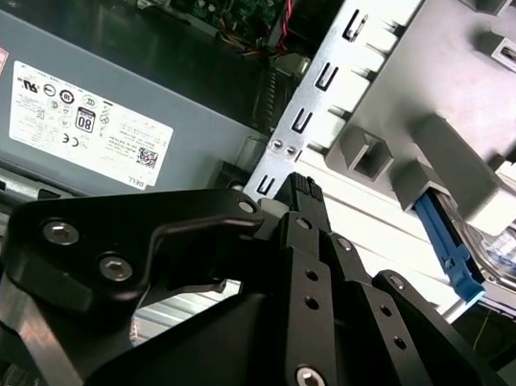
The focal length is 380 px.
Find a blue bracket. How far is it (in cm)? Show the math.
Position in the image: (453, 254)
Edge pixels: (438, 255), (461, 243)
Apparent size = sqrt((461 - 438)^2 + (255 - 243)^2) = 26 px
Actual size: about 1.9 cm
Depth = focal length * actual size / apparent size = 380 * 1.9 / 26 = 27.8 cm
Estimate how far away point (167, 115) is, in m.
0.188
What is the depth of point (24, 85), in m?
0.181
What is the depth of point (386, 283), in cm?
11.7
